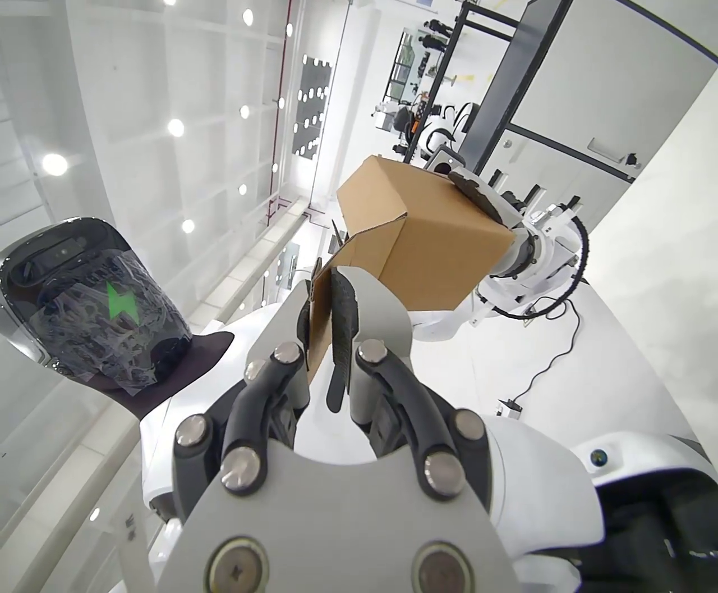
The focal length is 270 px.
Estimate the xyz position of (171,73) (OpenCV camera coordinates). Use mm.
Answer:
(-2659, -3190, 3747)

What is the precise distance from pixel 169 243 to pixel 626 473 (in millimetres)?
5665

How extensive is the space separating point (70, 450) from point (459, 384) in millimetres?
5574

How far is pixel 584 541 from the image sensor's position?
33.0 cm

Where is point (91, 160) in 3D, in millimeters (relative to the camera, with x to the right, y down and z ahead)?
(-3343, -1658, 3253)

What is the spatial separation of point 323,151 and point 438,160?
7.304 metres

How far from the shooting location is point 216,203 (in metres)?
5.286

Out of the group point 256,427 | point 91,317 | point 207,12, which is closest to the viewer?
point 256,427

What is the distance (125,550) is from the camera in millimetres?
3951

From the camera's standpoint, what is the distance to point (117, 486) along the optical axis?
12.629 feet

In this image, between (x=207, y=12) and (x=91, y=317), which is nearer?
(x=91, y=317)

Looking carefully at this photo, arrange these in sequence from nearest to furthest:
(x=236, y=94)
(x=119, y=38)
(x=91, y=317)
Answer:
1. (x=91, y=317)
2. (x=119, y=38)
3. (x=236, y=94)

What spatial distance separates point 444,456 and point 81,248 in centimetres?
41.0

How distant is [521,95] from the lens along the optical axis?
28.20 inches

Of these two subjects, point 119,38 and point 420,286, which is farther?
point 119,38

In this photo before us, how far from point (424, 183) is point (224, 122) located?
19.991 feet

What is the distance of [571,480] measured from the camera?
38.2cm

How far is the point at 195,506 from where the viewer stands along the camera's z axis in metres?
0.052

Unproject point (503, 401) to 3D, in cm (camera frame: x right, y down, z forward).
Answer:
(96.1, 71.4, 165.1)

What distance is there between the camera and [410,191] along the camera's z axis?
0.528 ft

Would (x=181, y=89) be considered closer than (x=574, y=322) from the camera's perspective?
No

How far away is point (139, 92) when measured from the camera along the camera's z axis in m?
3.445

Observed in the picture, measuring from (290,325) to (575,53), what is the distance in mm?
1035
